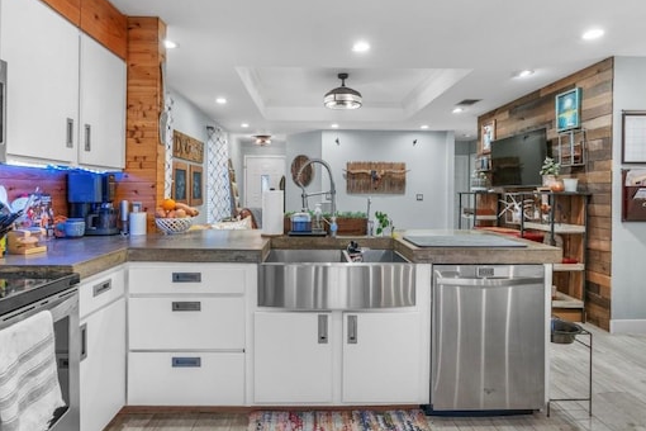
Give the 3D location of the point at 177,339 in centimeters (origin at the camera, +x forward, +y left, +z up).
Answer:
(208, 75, -63)

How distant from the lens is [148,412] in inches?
85.1

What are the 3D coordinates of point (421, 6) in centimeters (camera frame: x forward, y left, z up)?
(264, -66, 140)

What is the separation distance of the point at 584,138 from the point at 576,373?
234cm

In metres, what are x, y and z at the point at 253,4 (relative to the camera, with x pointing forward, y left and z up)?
(2.58, 0.46, 1.40)

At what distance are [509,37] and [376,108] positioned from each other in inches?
147

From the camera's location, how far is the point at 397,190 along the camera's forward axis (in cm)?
775

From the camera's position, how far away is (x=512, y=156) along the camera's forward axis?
526 centimetres

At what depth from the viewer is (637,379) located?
2.77m

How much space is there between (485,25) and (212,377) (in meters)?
3.00

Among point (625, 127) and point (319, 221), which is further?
point (625, 127)

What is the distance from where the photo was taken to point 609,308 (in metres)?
3.74

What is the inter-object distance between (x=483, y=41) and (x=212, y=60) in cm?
238

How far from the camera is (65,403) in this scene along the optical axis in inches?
59.7

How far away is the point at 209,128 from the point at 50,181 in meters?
4.10

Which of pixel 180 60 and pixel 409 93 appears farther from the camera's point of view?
pixel 409 93

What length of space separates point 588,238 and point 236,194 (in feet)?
20.5

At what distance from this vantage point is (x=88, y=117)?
89.1 inches

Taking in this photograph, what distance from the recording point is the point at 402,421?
217 centimetres

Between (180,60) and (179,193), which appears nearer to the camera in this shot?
(180,60)

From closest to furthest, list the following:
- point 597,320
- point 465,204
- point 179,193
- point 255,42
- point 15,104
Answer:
point 15,104 → point 255,42 → point 597,320 → point 179,193 → point 465,204

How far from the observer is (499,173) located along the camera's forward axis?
5.57m

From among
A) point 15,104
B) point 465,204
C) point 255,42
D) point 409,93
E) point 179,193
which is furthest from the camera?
point 465,204
